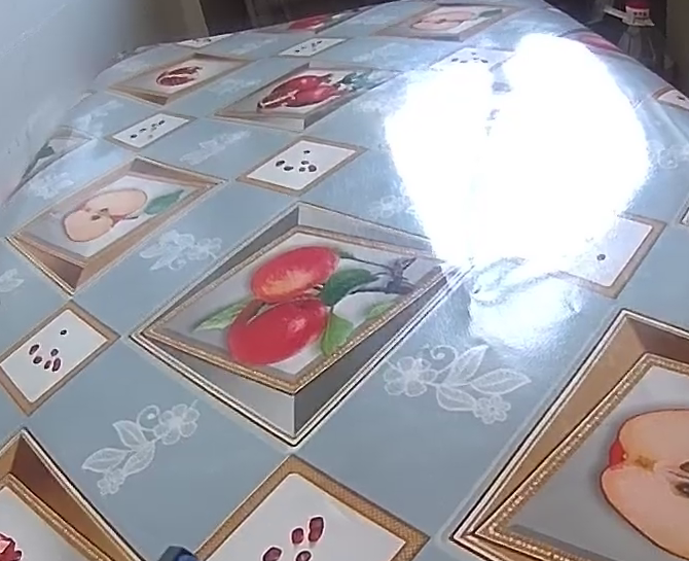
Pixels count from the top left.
**Question:** Depth-wise, which is further back, the point at 216,366 or the point at 208,105? Use a full sentence.
**Answer:** Of the point at 216,366 and the point at 208,105, the one with the larger depth is the point at 208,105.

**Question:** please estimate depth for the fruit-patterned tablecloth located at 353,269
Answer in cm. Use a full sentence.
**Answer:** The distance between the lens and the fruit-patterned tablecloth located at 353,269 is 32 cm.

**Question:** How much distance separates the camera from the point at 206,535 in cm? Use a full sentence.
**Answer:** Judging by eye, the point at 206,535 is 22 cm from the camera.

**Question:** What depth would a depth sensor at the camera report for the point at 85,316 in cm? Use a full sentence.
**Answer:** From where the picture was taken, the point at 85,316 is about 35 cm away.

**Question:** How far off is the point at 104,35 from whoever took this picture in cm? Use a full sentence.
**Answer:** The camera sees the point at 104,35 at a depth of 85 cm.

**Question:** Please tell me the depth of the point at 289,327 as seen from the camera. Answer in cm. Use a full sentence.
**Answer:** Seen from the camera, the point at 289,327 lies at a depth of 30 cm.

